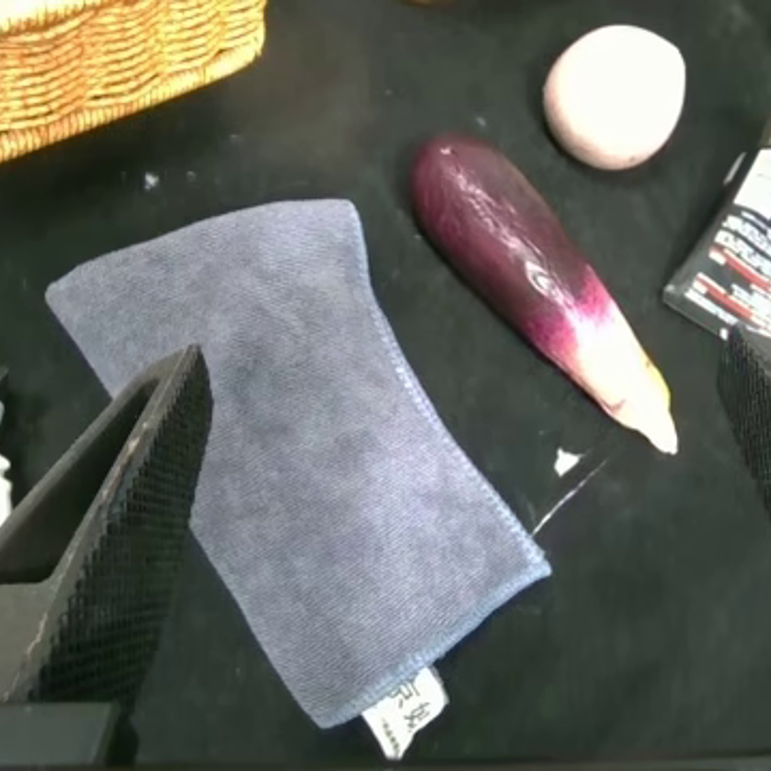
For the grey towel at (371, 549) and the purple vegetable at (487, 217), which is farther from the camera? the purple vegetable
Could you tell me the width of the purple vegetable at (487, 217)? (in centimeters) about 3.9 centimeters
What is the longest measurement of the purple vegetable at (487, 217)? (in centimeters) about 17.4 centimeters
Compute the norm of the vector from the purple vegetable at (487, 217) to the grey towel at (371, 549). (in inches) about 5.5 inches
